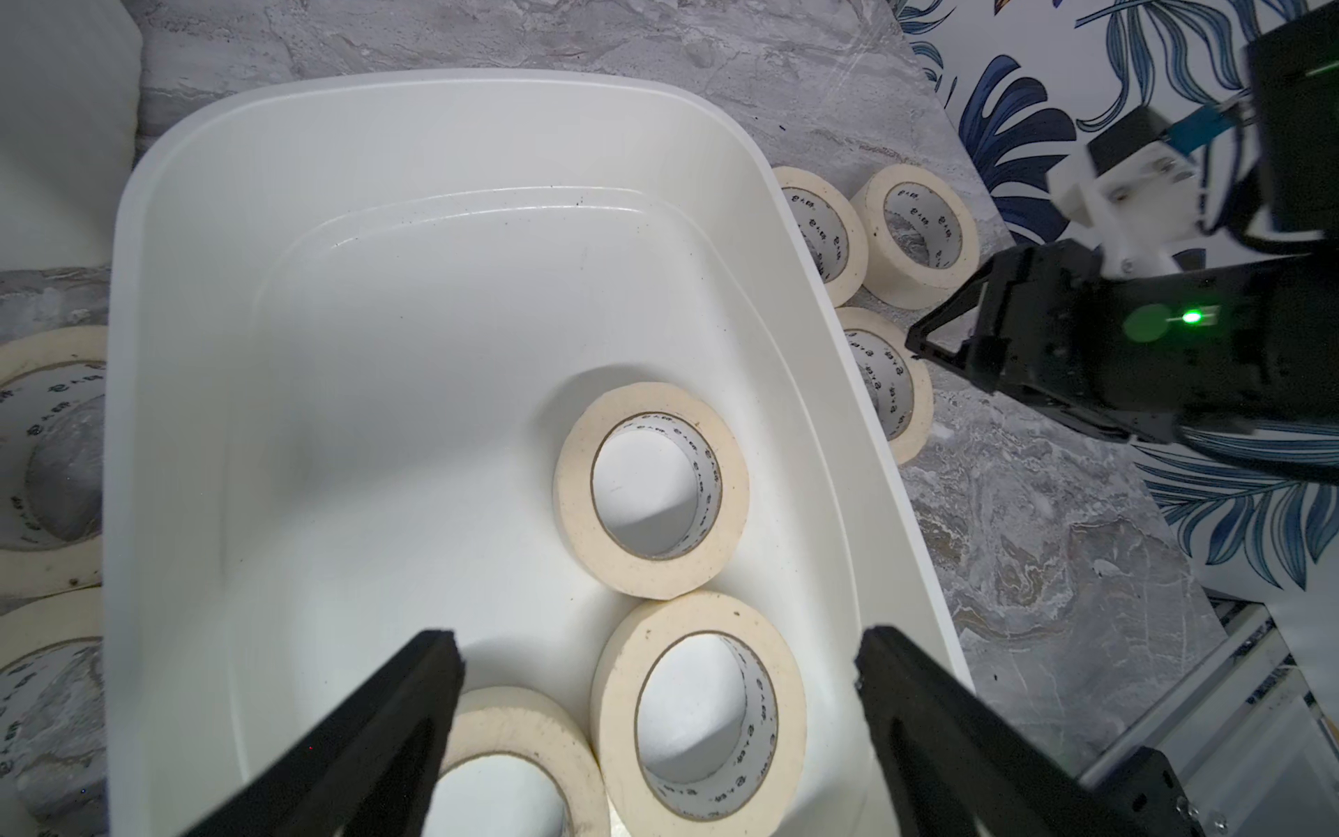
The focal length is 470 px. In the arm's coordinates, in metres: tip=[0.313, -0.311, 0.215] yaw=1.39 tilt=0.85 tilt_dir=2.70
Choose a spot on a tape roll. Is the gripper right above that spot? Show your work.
Tape roll: at (736, 800)
Spot straight below the gripper: (564, 601)
Error right in the image ≈ 0.092 m
Error up in the image ≈ -0.090 m
Image right, in the arm's axes = (cos(yaw), sin(yaw)) = (cos(1.39), sin(1.39)) = (0.180, 0.984)
Image up, in the arm's axes = (-sin(yaw), cos(yaw)) = (-0.984, 0.180)
Move = error right × image right + error up × image up = 0.092 × (0.180, 0.984) + (-0.090) × (-0.984, 0.180) = (0.105, 0.074) m
Target = tip + move = (0.313, -0.311) + (0.105, 0.074) = (0.418, -0.237) m
Length of the move = √(0.105² + 0.074²) = 0.128 m
Lined up (within 0.02 m)? 0.128 ≥ 0.02, so no
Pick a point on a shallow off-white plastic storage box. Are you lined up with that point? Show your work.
Shallow off-white plastic storage box: at (411, 257)
Spot straight below the gripper: (564, 601)
Error right in the image ≈ -0.112 m
Error up in the image ≈ 0.197 m
Image right, in the arm's axes = (cos(yaw), sin(yaw)) = (cos(1.39), sin(1.39)) = (0.180, 0.984)
Image up, in the arm's axes = (-sin(yaw), cos(yaw)) = (-0.984, 0.180)
Move = error right × image right + error up × image up = -0.112 × (0.180, 0.984) + 0.197 × (-0.984, 0.180) = (-0.214, -0.075) m
Target = tip + move = (0.313, -0.311) + (-0.214, -0.075) = (0.099, -0.386) m
Length of the move = √((-0.214)² + (-0.075)²) = 0.227 m
Lined up (within 0.02 m)? 0.227 ≥ 0.02, so no
